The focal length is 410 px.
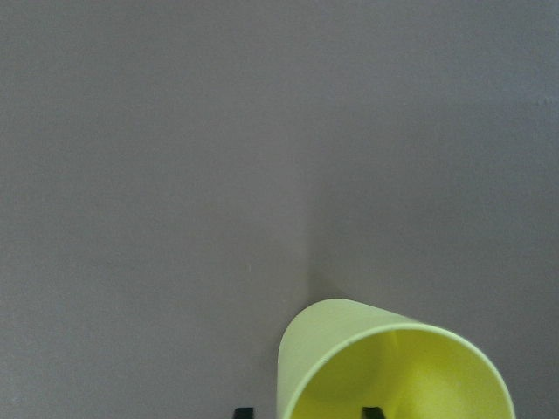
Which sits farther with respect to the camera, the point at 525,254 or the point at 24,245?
the point at 525,254

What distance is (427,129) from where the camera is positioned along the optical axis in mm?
210

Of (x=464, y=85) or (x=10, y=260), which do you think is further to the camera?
(x=464, y=85)

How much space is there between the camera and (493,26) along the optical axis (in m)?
0.21

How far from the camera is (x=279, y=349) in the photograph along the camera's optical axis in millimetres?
196

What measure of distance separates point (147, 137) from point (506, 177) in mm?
186

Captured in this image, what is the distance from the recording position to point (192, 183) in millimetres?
196

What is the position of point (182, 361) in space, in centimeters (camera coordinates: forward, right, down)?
(19.6, -4.7, 7.2)

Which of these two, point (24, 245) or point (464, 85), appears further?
point (464, 85)

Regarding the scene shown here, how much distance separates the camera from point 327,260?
20.4cm

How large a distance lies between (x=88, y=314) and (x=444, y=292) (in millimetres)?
177

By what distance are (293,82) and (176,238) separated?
0.10 metres

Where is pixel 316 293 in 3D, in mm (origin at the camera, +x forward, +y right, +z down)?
(204, 18, 41)

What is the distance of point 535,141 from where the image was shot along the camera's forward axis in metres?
0.22

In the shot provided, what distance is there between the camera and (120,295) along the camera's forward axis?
0.19 m

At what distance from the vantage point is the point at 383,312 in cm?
18.2

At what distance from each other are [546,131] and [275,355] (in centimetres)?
18.6

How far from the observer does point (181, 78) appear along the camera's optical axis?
0.641 ft

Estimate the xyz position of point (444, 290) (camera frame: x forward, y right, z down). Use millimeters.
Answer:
(212, 85, 41)

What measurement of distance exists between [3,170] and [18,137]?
0.055 ft

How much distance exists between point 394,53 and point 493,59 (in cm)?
5.5
